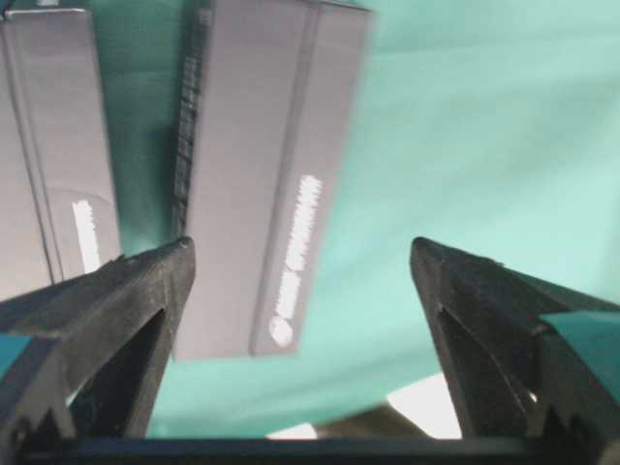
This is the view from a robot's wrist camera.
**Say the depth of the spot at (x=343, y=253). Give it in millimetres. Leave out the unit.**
355

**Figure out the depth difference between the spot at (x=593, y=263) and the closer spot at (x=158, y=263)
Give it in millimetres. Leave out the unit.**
284

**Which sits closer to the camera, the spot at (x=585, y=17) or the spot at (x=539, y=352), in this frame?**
spot at (x=539, y=352)

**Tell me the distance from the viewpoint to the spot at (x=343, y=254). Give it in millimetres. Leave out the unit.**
355

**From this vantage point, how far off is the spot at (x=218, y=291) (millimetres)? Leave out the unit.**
236

